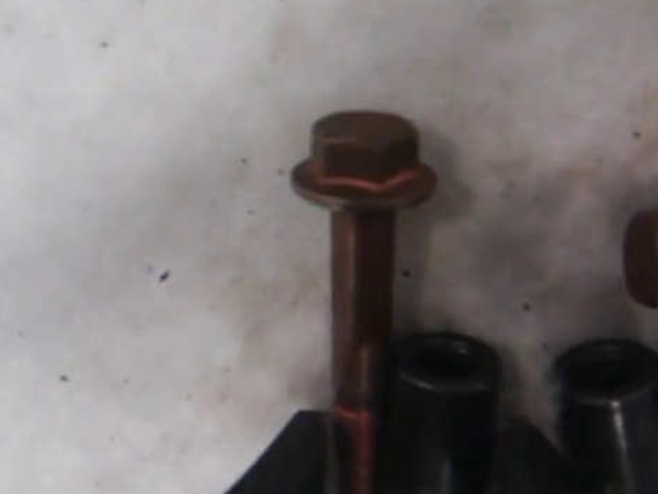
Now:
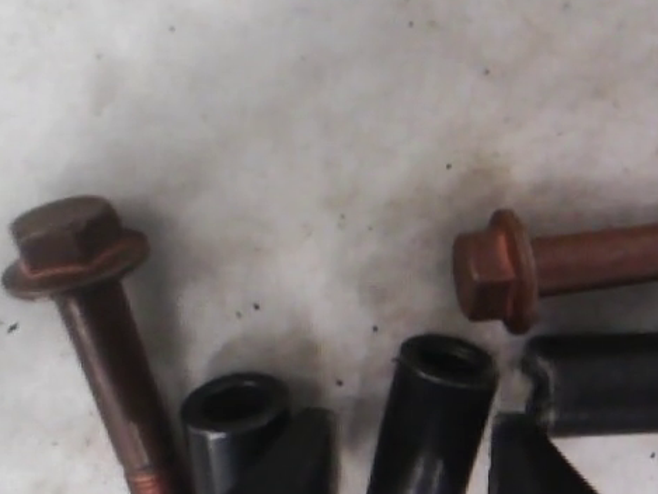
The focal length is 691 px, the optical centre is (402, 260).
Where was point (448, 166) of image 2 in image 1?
[635, 134]
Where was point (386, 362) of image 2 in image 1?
[535, 345]
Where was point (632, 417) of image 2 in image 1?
out of view
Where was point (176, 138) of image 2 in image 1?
[348, 88]
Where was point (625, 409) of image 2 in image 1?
out of view
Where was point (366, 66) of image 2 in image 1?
[561, 20]
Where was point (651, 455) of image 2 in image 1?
out of view
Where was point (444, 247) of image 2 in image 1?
[614, 225]
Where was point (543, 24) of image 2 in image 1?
out of view
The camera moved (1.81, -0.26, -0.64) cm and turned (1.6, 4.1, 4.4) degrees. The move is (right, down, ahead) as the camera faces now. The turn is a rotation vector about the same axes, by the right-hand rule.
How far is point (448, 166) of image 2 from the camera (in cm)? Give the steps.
Match in image 1: (635, 134)
Lens distortion: small
Corrected for the turn = (635, 134) rotated by (-1.6, -4.1, -4.4) degrees = (571, 141)
Disparity in x = 571 - 448 = 123 px
Pixels from centre = 571 - 402 = 169 px
Depth = (focal length × move right - pixels from centre × move ahead) / disparity = (691 × 1.81 - 169 × (-0.64)) / 123 = (1250.71 - (-108.16)) / 123 = 1358.87 / 123 = 11.0 cm
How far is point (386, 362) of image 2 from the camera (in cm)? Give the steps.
Match in image 1: (535, 345)
Lens distortion: small
Corrected for the turn = (535, 345) rotated by (-1.6, -4.1, -4.4) degrees = (492, 355)
Disparity in x = 492 - 386 = 106 px
Pixels from centre = 492 - 402 = 90 px
Depth = (focal length × move right - pixels from centre × move ahead) / disparity = (691 × 1.81 - 90 × (-0.64)) / 106 = (1250.71 - (-57.6)) / 106 = 1308.31 / 106 = 12.3 cm
